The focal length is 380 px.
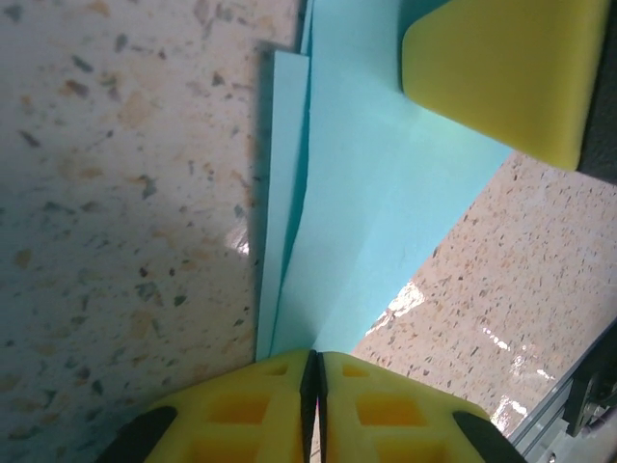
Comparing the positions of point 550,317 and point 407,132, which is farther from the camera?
point 550,317

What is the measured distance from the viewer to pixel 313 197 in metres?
0.08

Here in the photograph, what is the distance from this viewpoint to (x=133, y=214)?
5.8 centimetres

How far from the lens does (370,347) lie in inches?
4.24

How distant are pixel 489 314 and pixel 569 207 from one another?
68mm

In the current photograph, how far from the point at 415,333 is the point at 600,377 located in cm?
27.6

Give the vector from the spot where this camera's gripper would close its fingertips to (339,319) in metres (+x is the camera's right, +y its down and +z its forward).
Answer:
(0.007, -0.012, 0.002)

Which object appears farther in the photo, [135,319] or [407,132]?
[407,132]

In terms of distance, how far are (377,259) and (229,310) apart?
0.04 meters

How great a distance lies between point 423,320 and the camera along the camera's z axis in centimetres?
12.2

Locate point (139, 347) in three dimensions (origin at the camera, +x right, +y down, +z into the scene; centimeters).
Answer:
(-3.0, 2.0, 6.5)

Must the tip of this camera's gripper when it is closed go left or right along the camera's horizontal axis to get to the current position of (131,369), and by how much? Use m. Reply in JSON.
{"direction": "left", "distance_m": 0.032}

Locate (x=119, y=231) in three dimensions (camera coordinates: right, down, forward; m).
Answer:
(-0.029, 0.000, 0.058)

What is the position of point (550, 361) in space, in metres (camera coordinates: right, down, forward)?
(0.151, 0.081, 0.231)

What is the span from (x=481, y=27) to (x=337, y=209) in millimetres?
43

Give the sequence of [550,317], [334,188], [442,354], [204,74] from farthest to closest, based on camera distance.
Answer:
1. [550,317]
2. [442,354]
3. [334,188]
4. [204,74]

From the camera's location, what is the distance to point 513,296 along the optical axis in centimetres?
16.3

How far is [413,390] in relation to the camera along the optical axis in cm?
6.9

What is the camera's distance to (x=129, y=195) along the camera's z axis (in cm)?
5.7

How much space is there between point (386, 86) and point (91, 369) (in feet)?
0.26

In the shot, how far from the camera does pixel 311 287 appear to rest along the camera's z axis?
86 millimetres

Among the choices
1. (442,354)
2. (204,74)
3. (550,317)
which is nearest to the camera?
(204,74)

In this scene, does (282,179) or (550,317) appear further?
(550,317)

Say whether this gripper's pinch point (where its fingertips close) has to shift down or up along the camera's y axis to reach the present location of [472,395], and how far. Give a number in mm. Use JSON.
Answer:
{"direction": "down", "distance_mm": 40}

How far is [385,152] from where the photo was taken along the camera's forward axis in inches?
3.42

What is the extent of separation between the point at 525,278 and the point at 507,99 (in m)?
0.13

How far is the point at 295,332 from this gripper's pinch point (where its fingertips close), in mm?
13
